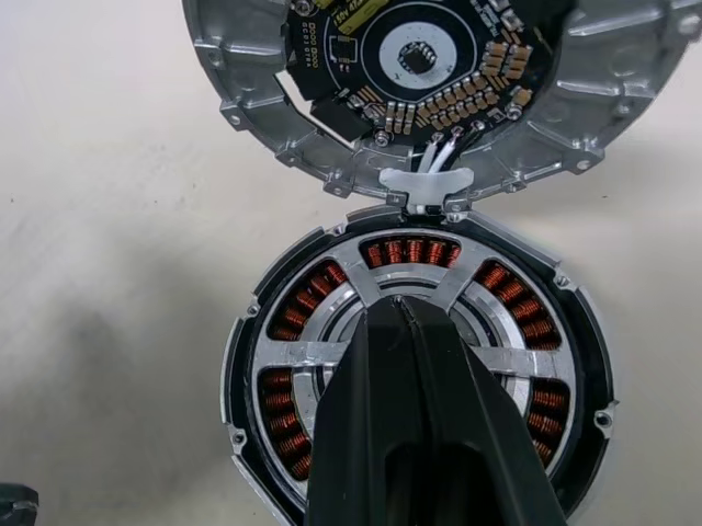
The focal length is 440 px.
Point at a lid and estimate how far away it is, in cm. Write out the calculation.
Position in the image: (512, 92)
Edge pixels: (222, 106), (647, 106)
Size in pixels = 647 - 222 = 425 px
Real size ~ 8.9 cm
Depth = focal length * real size / size in pixels = 440 * 8.9 / 425 = 9.2 cm
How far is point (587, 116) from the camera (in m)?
0.09
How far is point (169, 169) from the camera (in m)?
0.20
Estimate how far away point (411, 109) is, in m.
0.10
